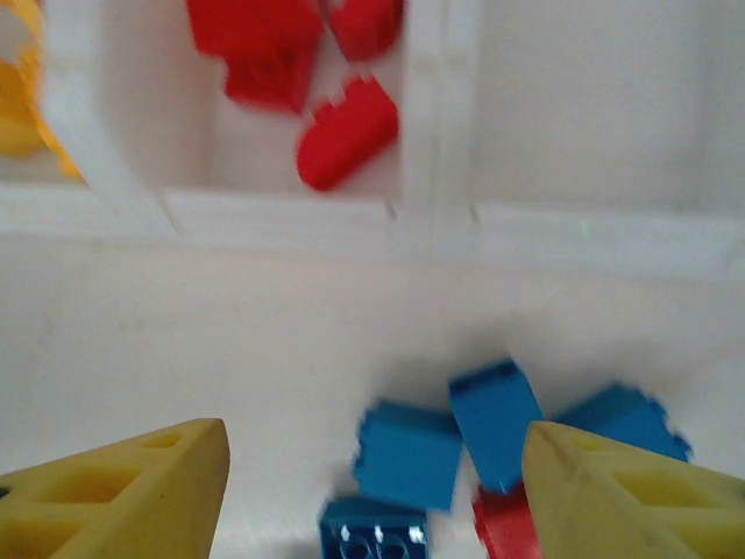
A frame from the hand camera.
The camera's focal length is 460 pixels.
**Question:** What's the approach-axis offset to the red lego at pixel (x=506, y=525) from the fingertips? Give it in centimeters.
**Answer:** 4.7 centimeters.

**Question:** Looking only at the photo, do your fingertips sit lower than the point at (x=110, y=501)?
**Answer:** No.

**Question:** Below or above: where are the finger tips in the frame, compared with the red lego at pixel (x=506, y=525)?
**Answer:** Above.

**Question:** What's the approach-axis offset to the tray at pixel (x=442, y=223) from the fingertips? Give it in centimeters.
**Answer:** 8.6 centimeters.

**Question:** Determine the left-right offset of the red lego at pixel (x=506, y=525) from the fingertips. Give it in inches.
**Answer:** Right 2.0 inches.

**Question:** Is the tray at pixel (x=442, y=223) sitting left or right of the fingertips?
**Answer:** Right.

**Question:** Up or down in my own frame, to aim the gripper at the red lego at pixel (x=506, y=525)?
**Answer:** Down.

